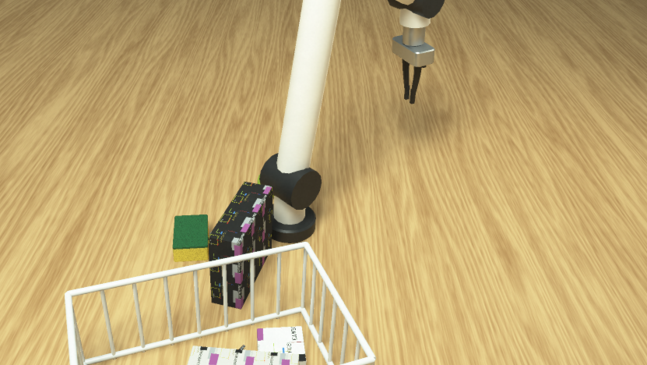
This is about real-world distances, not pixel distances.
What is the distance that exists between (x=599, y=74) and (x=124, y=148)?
170.5 cm

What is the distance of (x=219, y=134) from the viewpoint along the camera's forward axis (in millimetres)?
1732

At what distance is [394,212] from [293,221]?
26.7 cm

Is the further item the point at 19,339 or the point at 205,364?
the point at 19,339

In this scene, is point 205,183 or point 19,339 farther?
point 205,183

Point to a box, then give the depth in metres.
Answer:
[239, 239], 1.094 metres

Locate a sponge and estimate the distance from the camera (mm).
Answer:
(191,238), 1279 mm

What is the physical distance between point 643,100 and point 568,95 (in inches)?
9.98

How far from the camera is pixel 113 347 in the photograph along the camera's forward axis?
1.041 m

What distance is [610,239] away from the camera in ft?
4.690

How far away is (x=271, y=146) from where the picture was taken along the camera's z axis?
1.695m

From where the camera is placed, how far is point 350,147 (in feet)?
5.622

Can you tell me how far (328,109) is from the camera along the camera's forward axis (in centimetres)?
190.3

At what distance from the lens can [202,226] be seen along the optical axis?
131.4cm

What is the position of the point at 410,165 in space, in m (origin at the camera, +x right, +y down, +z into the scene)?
(0.234, -0.045, 1.652)

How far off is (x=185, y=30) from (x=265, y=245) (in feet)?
4.651

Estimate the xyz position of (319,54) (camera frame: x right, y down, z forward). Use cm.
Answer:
(-0.8, -24.4, 117.1)

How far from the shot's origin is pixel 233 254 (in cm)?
110.2

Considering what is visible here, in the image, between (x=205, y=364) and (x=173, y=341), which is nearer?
(x=205, y=364)
